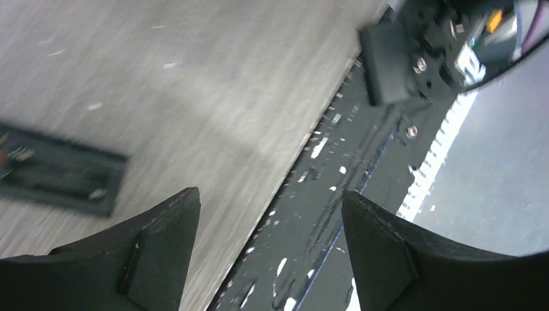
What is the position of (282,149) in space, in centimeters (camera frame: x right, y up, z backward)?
(0.6, 0.5, -22.3)

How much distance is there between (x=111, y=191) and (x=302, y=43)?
162mm

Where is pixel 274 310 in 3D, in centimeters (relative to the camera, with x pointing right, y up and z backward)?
(0.0, -11.9, -22.8)

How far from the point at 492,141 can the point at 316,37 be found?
223 millimetres

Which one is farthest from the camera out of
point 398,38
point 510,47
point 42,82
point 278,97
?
point 510,47

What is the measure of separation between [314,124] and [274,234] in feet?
0.290

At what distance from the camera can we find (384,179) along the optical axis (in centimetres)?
25.6

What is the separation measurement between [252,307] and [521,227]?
1.057 ft

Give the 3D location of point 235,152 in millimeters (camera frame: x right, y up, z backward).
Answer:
(-27, 2, -210)

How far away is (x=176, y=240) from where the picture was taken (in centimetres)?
11.6

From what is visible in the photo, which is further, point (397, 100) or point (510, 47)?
point (510, 47)

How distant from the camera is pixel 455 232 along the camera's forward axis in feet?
0.976

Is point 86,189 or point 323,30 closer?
point 86,189

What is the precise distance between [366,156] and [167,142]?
0.156m

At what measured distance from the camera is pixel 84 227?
0.585 feet

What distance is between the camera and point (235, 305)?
0.714ft

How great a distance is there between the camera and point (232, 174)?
210 mm

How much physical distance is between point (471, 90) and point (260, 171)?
0.227 meters

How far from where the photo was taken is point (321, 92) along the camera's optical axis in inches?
9.13

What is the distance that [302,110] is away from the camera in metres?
0.227

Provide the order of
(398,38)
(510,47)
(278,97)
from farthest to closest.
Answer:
1. (510,47)
2. (398,38)
3. (278,97)

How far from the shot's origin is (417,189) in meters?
0.272

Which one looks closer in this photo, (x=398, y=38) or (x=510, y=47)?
(x=398, y=38)
